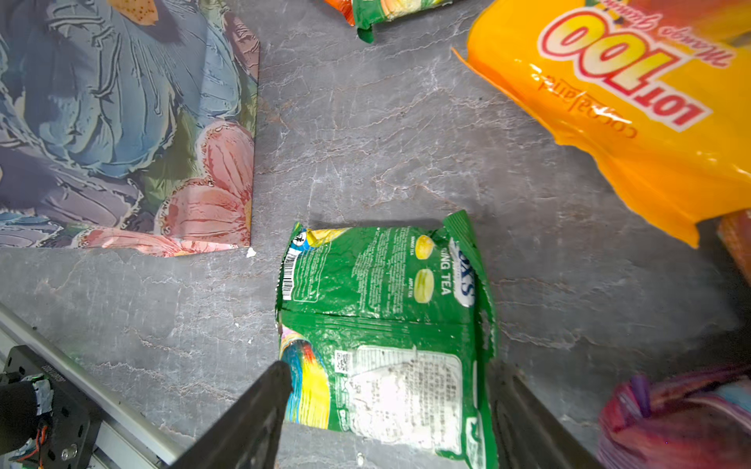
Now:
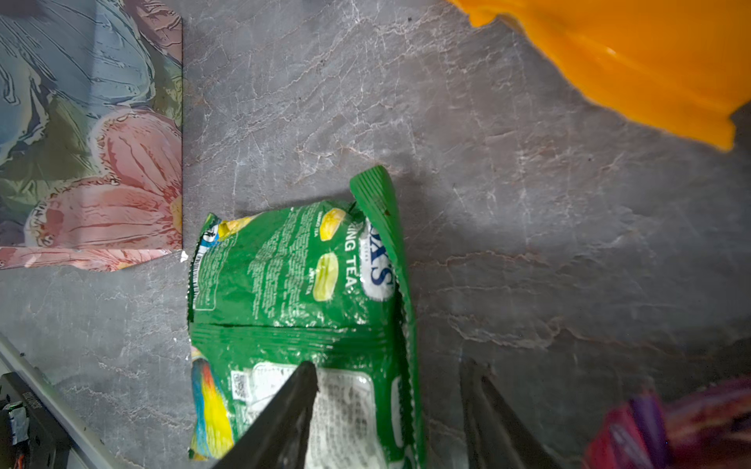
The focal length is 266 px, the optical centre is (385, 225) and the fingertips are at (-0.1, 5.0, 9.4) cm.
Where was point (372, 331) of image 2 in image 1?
[461, 327]
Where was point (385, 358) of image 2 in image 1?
[470, 346]
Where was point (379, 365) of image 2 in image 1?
[467, 350]
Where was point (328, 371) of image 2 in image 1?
[424, 352]
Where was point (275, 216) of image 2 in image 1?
[363, 233]
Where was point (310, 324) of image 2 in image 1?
[412, 319]
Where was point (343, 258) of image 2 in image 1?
[438, 274]
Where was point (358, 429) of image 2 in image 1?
[448, 392]
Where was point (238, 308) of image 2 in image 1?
[343, 302]
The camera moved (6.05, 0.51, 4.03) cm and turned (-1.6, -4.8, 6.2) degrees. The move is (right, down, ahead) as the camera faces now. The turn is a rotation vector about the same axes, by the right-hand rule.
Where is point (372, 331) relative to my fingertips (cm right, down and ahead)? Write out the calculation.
In image 1: (461, 327)
Lens distortion: small
Without the rotation = (461, 327) rotated by (1.6, 4.8, -6.2) degrees = (495, 311)
Parallax in x = 495 - 372 = 123 px
Pixels from centre = 495 - 385 = 110 px
Depth = (focal length * move right - pixels from centre * move ahead) / parallax = (266 * 6.05 - 110 * 4.03) / 123 = (1609.3 - 443.3) / 123 = 1166 / 123 = 9.5 cm
Right of the camera: about -0.4 cm
Down from the camera: about 3.6 cm
From the fingertips = (right, down, depth) - fingertips = (-0.4, 3.6, 9.5) - (-0.1, 5.0, 9.4) = (-0.3, -1.4, 0.1) cm
Between the fingers? maybe
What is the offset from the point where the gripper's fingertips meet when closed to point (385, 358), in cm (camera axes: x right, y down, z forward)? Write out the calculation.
In image 1: (470, 346)
Lens distortion: small
Without the rotation = (470, 346) rotated by (1.6, 4.8, -6.2) degrees = (507, 330)
Parallax in x = 507 - 385 = 122 px
Pixels from centre = 507 - 385 = 122 px
Depth = (focal length * move right - pixels from centre * move ahead) / parallax = (266 * 6.05 - 122 * 4.03) / 122 = (1609.3 - 491.66) / 122 = 1117.64 / 122 = 9.2 cm
Right of the camera: about 0.0 cm
Down from the camera: about 4.3 cm
From the fingertips = (right, down, depth) - fingertips = (0.0, 4.3, 9.2) - (-0.1, 5.0, 9.4) = (0.1, -0.7, -0.2) cm
Between the fingers? yes
